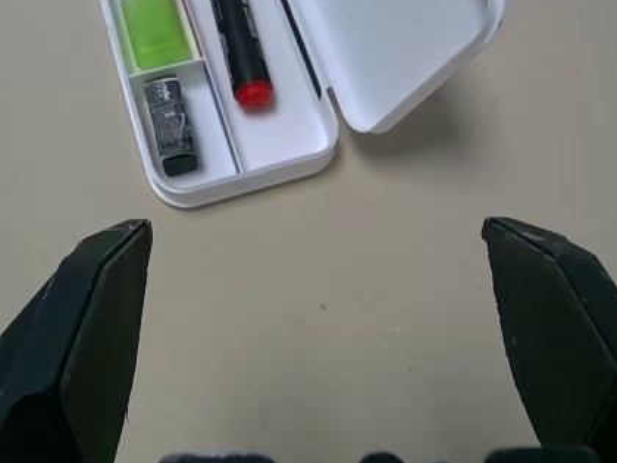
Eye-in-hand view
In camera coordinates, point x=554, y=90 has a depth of 28.3 centimeters.
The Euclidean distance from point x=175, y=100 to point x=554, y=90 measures 18.1 centimeters.
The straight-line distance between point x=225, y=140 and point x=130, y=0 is 8.3 centimeters.
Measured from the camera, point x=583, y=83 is 28.6 centimeters away.
